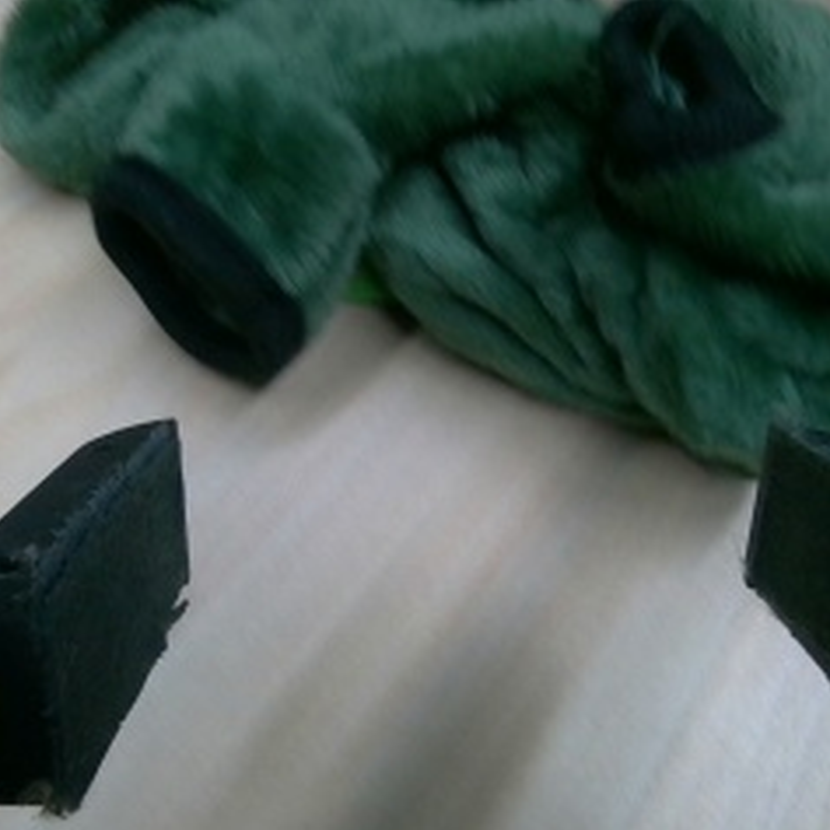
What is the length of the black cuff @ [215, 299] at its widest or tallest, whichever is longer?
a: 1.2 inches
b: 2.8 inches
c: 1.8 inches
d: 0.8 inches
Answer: c: 1.8 inches
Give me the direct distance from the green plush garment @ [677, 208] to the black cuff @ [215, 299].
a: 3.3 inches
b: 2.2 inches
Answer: a: 3.3 inches
